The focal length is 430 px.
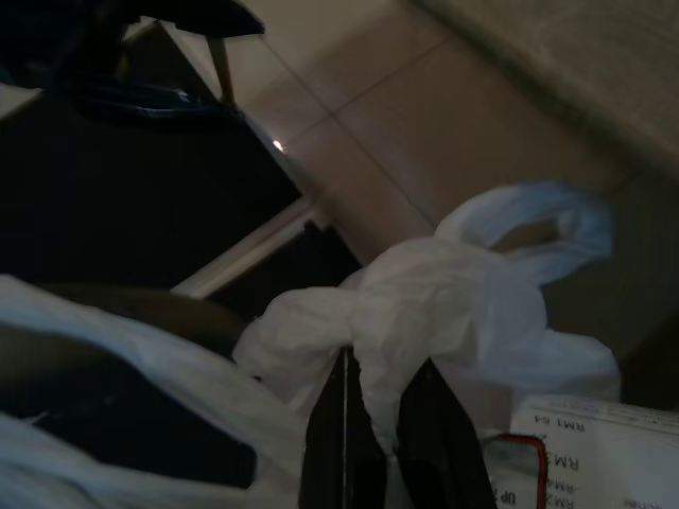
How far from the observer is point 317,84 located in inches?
40.31

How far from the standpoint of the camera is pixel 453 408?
3.11 inches

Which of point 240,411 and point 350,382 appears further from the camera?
point 240,411

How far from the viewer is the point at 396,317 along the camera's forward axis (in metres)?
0.09

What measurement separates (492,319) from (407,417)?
47 millimetres

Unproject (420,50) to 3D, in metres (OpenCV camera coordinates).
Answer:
(0.192, -0.474, 1.019)

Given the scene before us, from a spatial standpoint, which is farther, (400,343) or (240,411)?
(240,411)

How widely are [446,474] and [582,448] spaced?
90 millimetres

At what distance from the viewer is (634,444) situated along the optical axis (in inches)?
5.18

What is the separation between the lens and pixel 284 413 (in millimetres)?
117

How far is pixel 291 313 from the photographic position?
0.382 feet

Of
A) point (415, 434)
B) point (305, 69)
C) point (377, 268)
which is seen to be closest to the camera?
point (415, 434)

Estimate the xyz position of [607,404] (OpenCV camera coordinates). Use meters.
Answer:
(0.087, 0.051, 0.139)

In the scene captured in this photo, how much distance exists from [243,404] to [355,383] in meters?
0.05

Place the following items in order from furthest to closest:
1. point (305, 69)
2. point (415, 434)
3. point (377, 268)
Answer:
1. point (305, 69)
2. point (377, 268)
3. point (415, 434)

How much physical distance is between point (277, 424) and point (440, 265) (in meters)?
0.06

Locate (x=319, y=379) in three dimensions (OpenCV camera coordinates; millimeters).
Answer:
(-5, 33, 108)

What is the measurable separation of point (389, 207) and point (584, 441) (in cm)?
82.1

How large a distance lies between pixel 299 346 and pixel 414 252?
0.04 meters

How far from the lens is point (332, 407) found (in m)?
0.08

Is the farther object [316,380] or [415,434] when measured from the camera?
[316,380]

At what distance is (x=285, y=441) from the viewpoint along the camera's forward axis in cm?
11.6

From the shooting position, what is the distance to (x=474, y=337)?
10.9 centimetres
